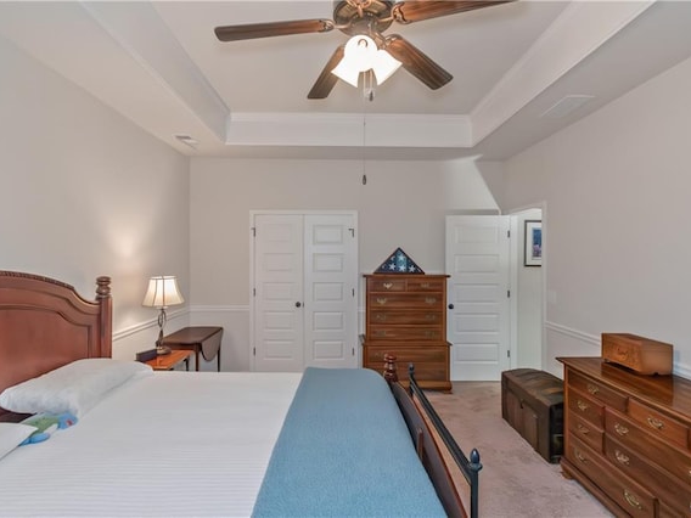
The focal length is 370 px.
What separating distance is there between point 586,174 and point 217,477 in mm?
3294

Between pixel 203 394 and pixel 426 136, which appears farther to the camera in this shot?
pixel 426 136

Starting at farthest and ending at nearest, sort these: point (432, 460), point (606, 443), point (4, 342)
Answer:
point (606, 443), point (4, 342), point (432, 460)

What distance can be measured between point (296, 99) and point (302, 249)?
170 cm

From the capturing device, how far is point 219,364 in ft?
14.4

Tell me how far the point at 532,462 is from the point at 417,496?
2056 millimetres

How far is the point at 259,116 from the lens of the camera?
3823 millimetres

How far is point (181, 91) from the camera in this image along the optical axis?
270 cm

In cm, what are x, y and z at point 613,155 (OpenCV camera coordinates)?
(196, -76, 271)

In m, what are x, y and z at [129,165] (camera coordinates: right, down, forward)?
(-1.80, -0.78, 3.11)

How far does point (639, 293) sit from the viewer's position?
2.49 metres

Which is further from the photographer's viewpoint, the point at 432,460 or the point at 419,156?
the point at 419,156

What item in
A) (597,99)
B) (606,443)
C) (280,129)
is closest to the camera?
(606,443)

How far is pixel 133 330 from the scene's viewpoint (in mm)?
3151

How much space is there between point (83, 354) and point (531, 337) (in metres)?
4.41

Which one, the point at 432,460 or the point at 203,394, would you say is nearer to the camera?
the point at 432,460

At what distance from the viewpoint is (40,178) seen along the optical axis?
2168 mm

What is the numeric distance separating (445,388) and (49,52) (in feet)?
13.7

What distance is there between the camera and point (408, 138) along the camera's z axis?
3.86 meters

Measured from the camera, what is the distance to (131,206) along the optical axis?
124 inches

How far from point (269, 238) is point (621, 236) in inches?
133

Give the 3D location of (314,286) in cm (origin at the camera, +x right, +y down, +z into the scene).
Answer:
(-37, 32, 444)

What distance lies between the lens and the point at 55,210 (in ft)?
7.52
